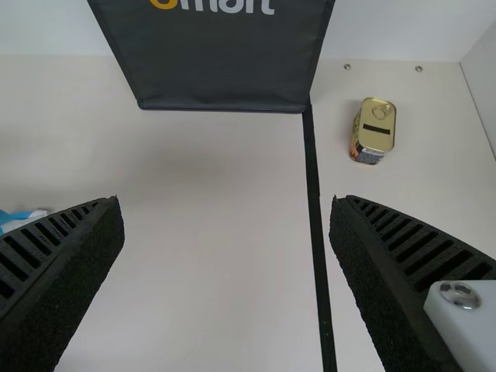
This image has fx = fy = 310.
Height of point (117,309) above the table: 0 mm.
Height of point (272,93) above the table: 42 mm.
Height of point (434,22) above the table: 83 mm.
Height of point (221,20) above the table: 174 mm.
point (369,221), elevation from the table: 345 mm.
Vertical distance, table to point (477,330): 376 mm.
